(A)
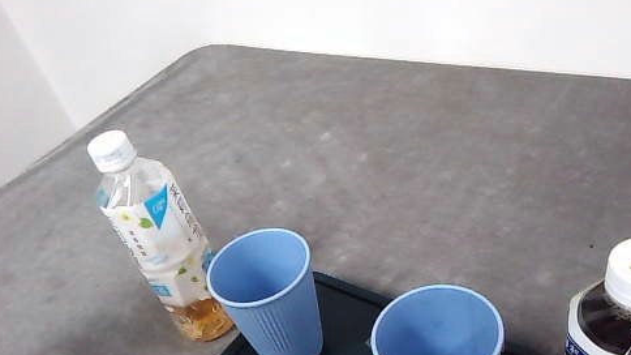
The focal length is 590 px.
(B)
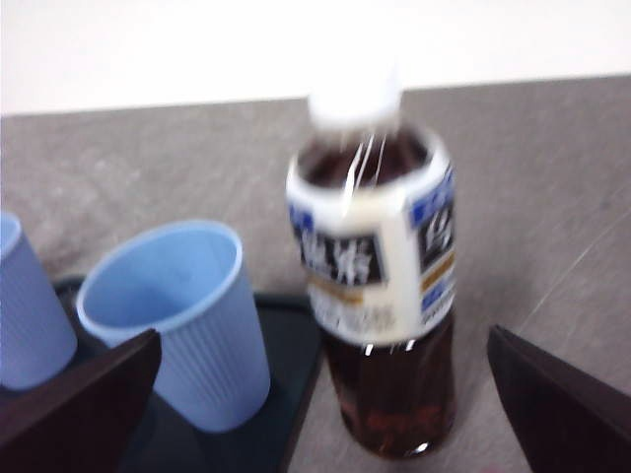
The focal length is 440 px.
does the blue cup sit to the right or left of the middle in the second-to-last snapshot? right
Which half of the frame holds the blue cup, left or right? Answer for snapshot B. left
